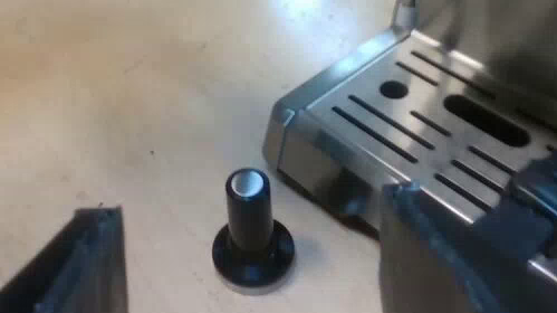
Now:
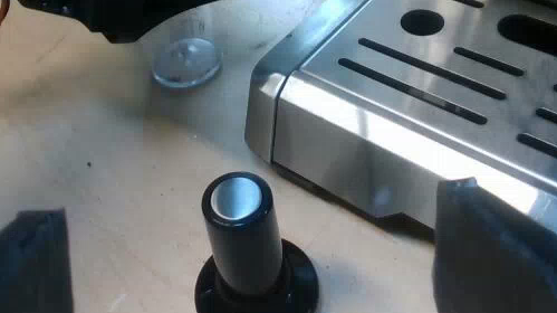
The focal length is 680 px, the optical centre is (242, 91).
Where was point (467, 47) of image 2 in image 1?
[419, 111]
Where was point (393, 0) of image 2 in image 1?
[379, 71]
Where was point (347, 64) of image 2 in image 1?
[337, 110]
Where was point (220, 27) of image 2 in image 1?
[259, 68]
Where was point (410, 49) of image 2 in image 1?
[381, 107]
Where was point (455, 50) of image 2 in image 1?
[410, 112]
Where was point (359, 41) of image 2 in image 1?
[349, 96]
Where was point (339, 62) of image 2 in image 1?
[333, 108]
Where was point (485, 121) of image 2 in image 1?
[416, 161]
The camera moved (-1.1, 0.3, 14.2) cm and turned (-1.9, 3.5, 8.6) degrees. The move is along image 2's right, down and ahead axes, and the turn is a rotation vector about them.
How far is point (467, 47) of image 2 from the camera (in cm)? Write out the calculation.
Match in image 1: (419, 111)
Lens distortion: small
With the camera's turn undone = (419, 111) rotated by (1.9, -3.5, -8.6) degrees = (375, 65)
Shift in x = 375 − 467 = -92 px
Pixels from centre = 375 − 242 = 133 px
Depth = (focal length × move right − pixels from centre × move ahead) ÷ shift = (680 × (-1.1) − 133 × 14.2) ÷ (-92) = (-748 − 1888.6) ÷ (-92) = -2636.6 ÷ (-92) = 28.7 cm
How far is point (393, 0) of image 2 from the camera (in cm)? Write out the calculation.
Match in image 1: (379, 71)
Lens distortion: small
With the camera's turn undone = (379, 71) rotated by (1.9, -3.5, -8.6) degrees = (330, 32)
Shift in x = 330 − 393 = -63 px
Pixels from centre = 330 − 242 = 88 px
Depth = (focal length × move right − pixels from centre × move ahead) ÷ shift = (680 × (-1.1) − 88 × 14.2) ÷ (-63) = (-748 − 1249.6) ÷ (-63) = -1997.6 ÷ (-63) = 31.7 cm
